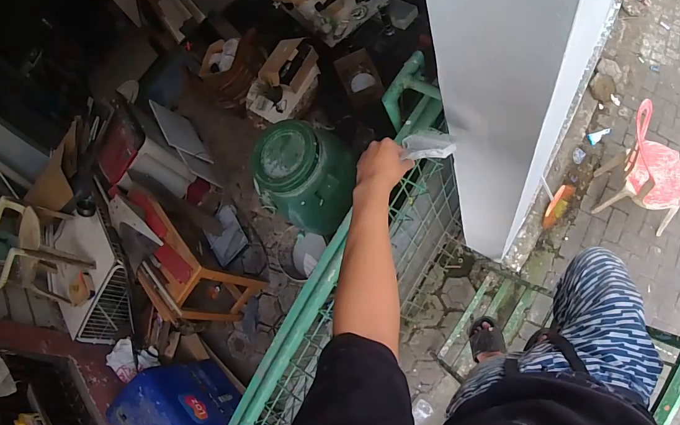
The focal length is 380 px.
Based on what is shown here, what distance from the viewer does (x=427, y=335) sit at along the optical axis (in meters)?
2.199

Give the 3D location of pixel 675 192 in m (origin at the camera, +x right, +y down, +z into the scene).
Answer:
(1.809, -0.063, 1.490)

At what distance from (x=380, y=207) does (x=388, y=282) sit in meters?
0.106

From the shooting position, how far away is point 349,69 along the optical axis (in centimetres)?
268.3

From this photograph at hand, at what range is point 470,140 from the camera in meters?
0.779

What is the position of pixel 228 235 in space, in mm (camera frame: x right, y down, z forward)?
(-840, 182, 2778)

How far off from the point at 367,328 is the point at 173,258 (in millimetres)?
1799

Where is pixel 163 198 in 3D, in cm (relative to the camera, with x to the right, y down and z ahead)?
(-114.1, -6.0, 225.4)

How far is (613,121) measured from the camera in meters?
2.123

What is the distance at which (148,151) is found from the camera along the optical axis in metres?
2.258

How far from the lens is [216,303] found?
2593 millimetres

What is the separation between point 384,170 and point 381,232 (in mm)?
100

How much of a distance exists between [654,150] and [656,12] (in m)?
2.008

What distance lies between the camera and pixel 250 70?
2303mm

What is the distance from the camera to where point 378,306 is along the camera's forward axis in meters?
0.481

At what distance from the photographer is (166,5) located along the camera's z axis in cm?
257.5

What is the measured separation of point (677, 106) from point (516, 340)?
2179mm
